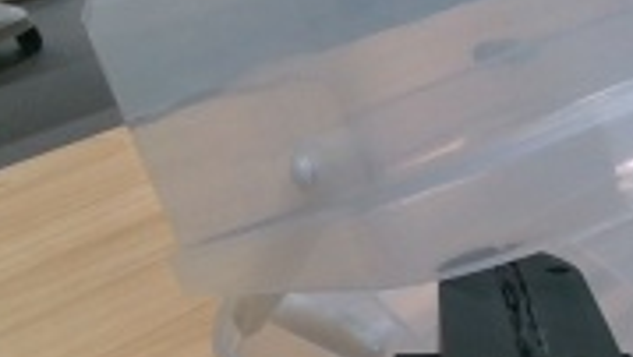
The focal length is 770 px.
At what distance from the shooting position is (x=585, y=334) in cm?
8.5

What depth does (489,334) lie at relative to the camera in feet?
0.287

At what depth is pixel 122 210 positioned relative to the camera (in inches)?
17.81

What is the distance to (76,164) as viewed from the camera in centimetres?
49.2

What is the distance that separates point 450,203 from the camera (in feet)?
0.388

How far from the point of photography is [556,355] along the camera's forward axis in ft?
0.263

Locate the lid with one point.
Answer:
(556, 40)

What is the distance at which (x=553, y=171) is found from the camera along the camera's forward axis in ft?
0.391

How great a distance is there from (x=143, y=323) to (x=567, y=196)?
0.296 m

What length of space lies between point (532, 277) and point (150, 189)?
380 mm

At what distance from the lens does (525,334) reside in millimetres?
90

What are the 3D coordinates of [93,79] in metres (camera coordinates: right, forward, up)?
(-0.495, 1.860, 0.217)

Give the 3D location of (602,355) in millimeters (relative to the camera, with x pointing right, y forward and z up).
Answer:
(31, 80, -19)
